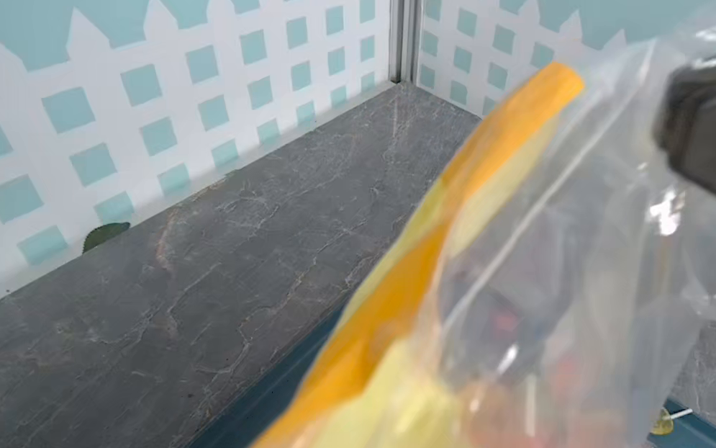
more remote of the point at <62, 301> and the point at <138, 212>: point at <138, 212>
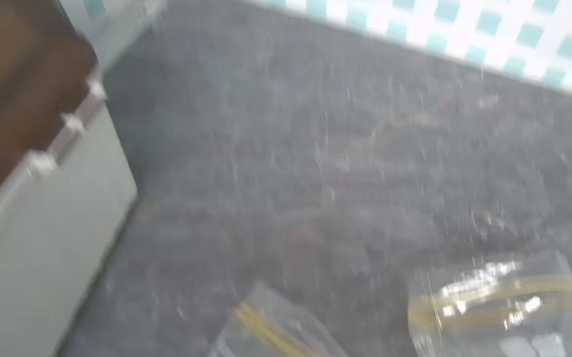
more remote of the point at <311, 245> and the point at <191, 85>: point at <191, 85>
